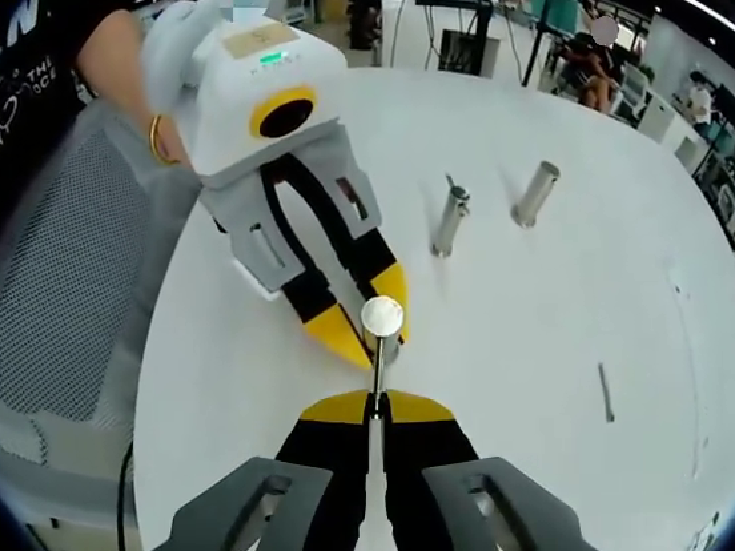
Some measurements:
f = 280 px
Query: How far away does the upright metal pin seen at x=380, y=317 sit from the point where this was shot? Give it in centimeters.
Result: 12.3
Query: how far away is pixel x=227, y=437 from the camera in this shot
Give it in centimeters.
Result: 14.8
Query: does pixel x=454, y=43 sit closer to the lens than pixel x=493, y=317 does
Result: No.
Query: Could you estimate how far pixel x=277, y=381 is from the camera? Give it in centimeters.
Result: 16.9
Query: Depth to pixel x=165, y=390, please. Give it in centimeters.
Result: 15.9
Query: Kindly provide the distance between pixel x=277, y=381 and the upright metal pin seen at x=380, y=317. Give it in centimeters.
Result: 9.4
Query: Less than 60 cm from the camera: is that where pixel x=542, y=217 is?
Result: Yes.
